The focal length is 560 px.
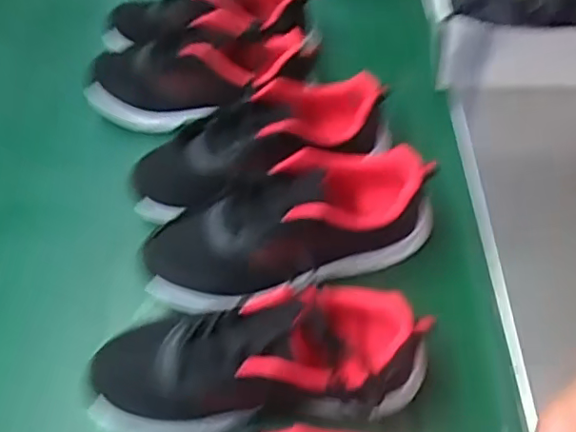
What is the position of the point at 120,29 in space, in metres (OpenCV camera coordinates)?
(-0.214, -0.239, 0.719)

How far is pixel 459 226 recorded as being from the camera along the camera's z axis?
0.512 meters

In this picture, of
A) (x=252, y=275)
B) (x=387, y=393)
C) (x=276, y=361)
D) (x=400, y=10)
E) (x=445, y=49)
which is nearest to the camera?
(x=276, y=361)

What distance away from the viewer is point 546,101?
60.8cm

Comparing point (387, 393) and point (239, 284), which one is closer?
point (387, 393)

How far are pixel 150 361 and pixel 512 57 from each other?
0.446 meters

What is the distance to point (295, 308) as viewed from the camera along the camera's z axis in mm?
398

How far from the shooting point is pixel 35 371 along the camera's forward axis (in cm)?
49.6

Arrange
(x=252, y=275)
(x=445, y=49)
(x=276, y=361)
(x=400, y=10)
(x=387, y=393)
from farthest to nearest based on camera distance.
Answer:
1. (x=400, y=10)
2. (x=445, y=49)
3. (x=252, y=275)
4. (x=387, y=393)
5. (x=276, y=361)

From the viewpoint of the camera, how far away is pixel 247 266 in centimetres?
46.8

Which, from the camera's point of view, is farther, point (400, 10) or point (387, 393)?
point (400, 10)

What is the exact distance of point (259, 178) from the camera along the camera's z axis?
470 mm

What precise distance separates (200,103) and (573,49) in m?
0.383

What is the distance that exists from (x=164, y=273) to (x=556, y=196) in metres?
0.468

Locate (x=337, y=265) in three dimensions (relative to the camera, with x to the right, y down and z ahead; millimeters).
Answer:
(44, 44, 496)

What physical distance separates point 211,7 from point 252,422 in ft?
1.477

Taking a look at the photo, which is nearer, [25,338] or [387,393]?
[387,393]

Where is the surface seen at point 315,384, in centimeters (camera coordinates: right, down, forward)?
(1.9, 11.3, 37.7)

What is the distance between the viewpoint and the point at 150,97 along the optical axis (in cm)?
62.8

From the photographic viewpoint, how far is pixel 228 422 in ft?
1.372

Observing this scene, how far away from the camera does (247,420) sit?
16.35 inches

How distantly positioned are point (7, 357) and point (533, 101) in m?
0.582

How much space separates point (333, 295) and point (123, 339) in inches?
7.02
